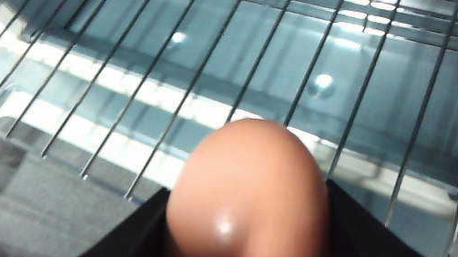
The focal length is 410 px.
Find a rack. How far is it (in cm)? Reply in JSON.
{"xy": [247, 36], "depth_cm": 26.3}
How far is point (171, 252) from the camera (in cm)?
9.3
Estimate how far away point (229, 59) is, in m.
0.258
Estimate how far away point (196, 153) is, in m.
0.103
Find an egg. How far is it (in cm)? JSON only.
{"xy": [247, 213], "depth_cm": 8.6}
